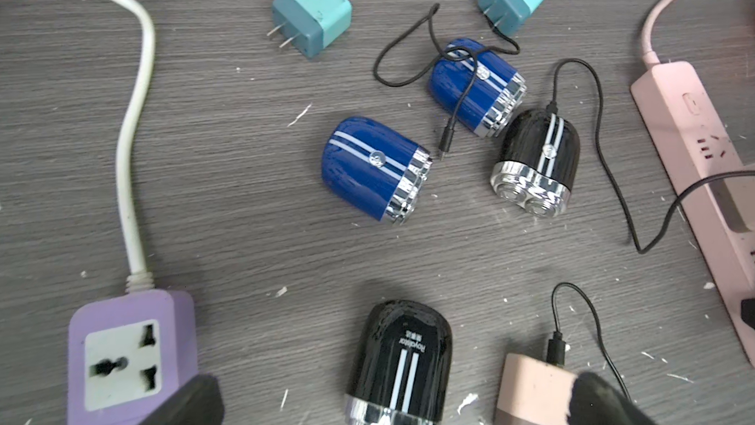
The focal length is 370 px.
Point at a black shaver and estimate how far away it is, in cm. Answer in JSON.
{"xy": [535, 160], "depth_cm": 25.5}
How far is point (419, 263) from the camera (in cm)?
25.4
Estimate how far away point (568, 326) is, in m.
0.259
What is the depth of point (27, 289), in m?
0.209
